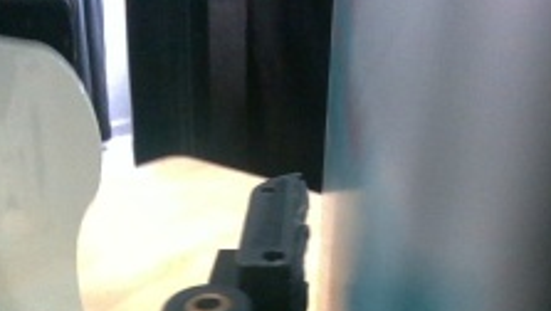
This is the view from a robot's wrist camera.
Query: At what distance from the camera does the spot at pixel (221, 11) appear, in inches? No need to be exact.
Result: 59 in, roughly.
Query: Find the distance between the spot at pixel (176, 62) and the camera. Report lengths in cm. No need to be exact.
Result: Estimated at 143 cm.
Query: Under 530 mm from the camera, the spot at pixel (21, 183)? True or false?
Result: True
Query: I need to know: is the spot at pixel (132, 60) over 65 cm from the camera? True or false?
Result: True
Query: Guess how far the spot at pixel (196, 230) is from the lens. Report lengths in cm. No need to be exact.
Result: Approximately 46 cm.
